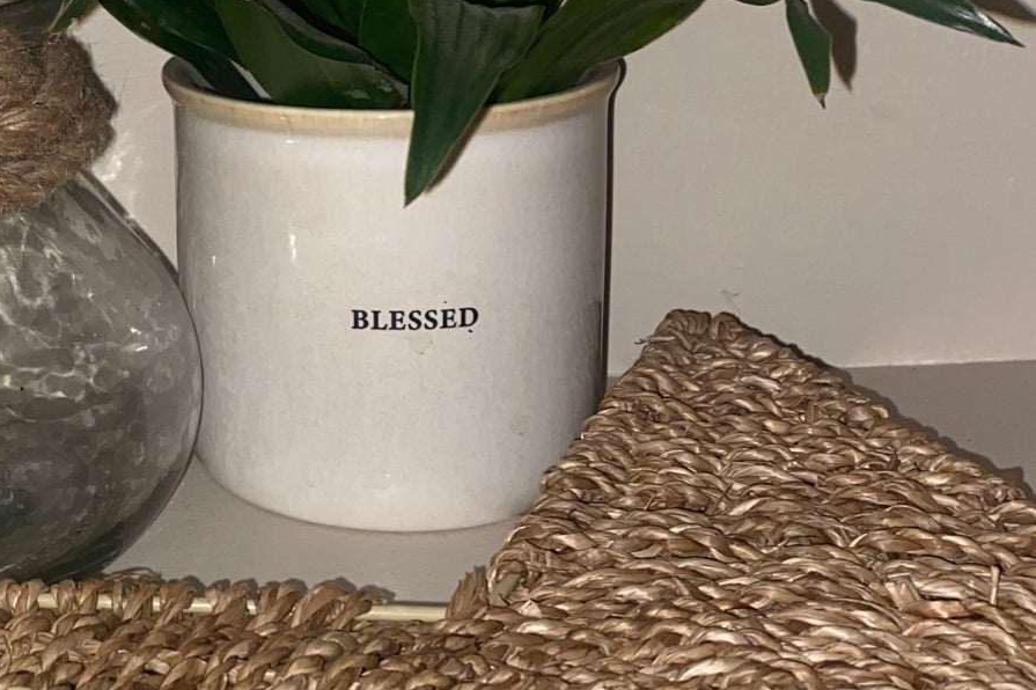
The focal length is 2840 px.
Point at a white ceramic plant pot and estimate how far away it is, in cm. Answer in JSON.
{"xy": [392, 302], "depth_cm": 78.3}
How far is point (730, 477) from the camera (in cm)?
73.8
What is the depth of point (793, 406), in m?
0.784
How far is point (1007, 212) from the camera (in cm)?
94.3
